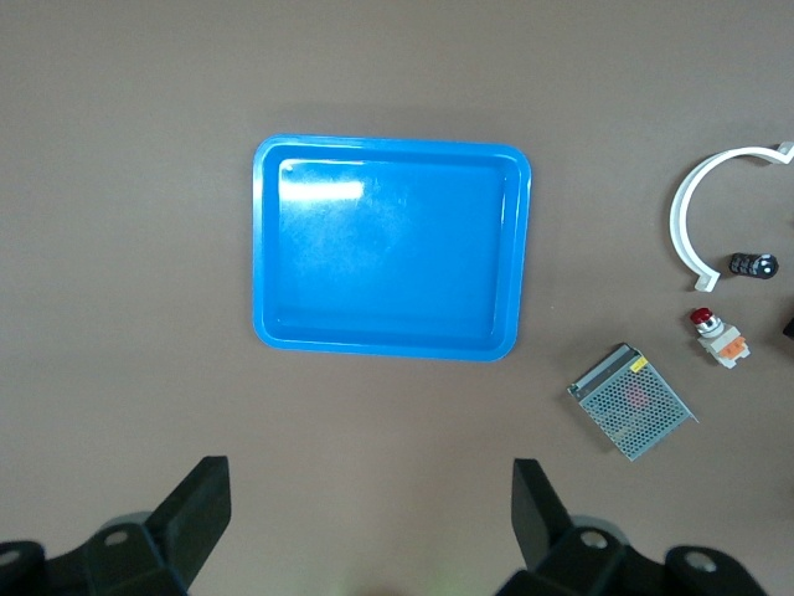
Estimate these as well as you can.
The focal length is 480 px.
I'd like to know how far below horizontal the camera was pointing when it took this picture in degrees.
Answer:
roughly 81°
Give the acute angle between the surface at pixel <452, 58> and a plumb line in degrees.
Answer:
roughly 90°
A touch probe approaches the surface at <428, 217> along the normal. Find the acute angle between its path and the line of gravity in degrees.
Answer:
roughly 0°
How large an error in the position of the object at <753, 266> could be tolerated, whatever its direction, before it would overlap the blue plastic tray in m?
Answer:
roughly 0.27 m
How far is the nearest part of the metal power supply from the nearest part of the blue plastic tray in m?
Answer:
roughly 0.10 m
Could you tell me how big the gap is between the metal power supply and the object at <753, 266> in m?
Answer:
roughly 0.15 m
